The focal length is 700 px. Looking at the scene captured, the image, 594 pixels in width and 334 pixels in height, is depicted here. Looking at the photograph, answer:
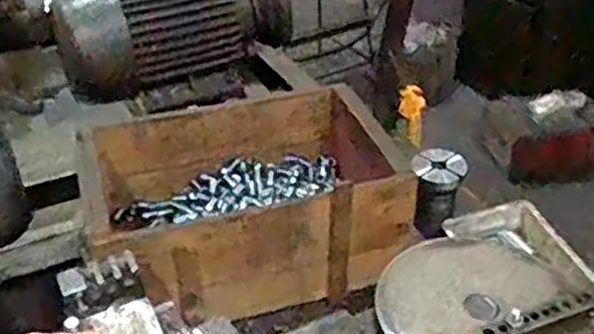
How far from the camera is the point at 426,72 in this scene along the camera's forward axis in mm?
2740

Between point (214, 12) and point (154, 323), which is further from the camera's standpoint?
point (214, 12)

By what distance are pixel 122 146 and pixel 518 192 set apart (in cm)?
184.3

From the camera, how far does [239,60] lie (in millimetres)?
1121

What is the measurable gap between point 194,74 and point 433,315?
61.0cm

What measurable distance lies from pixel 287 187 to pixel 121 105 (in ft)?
1.045

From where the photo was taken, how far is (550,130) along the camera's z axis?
2.344 m

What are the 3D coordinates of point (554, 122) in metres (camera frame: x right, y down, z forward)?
(0.853, -0.146, 2.323)

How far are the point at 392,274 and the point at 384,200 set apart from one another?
12.0 centimetres

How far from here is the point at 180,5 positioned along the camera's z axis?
41.26 inches

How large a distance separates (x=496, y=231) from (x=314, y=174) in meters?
0.250

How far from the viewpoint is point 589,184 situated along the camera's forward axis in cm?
240.1

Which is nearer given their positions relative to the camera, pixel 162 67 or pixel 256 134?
pixel 256 134

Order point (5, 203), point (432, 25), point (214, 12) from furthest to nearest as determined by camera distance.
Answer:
point (432, 25) > point (214, 12) > point (5, 203)

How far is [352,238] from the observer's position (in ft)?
2.589

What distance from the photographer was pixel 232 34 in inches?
43.19

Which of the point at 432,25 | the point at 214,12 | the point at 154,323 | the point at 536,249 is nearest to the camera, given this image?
the point at 154,323

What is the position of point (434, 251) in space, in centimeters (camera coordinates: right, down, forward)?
(13.7, 8.3, 69.5)

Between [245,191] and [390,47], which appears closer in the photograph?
[245,191]

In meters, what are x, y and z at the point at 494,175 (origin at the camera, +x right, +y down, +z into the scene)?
(0.683, 0.028, 2.430)

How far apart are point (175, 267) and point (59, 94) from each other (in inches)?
26.33

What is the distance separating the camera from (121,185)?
918 mm

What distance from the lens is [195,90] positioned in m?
1.099
